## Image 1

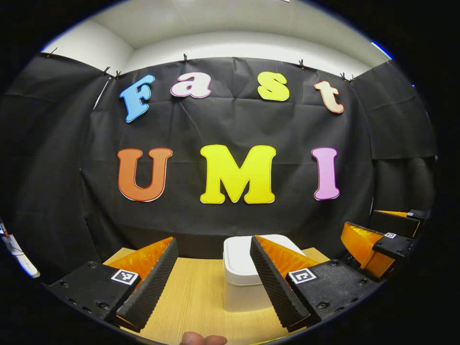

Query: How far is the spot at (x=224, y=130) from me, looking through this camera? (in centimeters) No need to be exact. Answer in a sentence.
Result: The camera is separated from the spot at (x=224, y=130) by 71 cm.
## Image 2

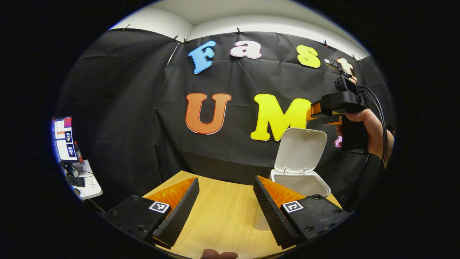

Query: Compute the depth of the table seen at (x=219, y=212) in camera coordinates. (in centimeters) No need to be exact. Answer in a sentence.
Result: The camera is separated from the table seen at (x=219, y=212) by 43 cm.
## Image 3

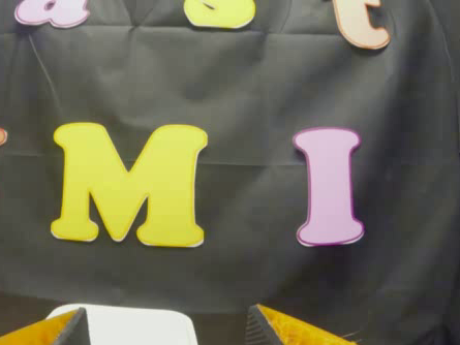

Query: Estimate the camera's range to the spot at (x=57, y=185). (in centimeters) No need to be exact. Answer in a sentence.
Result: Along the camera's viewing axis, the spot at (x=57, y=185) is 66 cm out.
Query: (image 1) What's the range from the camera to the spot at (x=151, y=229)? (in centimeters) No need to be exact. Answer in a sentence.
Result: The distance from the camera to the spot at (x=151, y=229) is 64 cm.
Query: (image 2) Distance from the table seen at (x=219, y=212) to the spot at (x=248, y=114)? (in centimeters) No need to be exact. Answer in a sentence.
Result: As the crow flies, the spot at (x=248, y=114) to the table seen at (x=219, y=212) is 63 cm.
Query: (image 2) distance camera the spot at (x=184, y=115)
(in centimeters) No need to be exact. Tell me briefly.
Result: The spot at (x=184, y=115) is at a depth of 74 cm.
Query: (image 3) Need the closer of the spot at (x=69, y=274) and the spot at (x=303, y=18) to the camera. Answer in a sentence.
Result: For the spot at (x=69, y=274) versus the spot at (x=303, y=18), closer to the camera is the spot at (x=69, y=274).
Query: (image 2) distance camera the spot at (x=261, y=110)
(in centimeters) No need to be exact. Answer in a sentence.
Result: The camera sees the spot at (x=261, y=110) at a depth of 64 cm.
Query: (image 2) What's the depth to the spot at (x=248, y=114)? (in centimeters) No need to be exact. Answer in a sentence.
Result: The range from the camera to the spot at (x=248, y=114) is 66 cm.
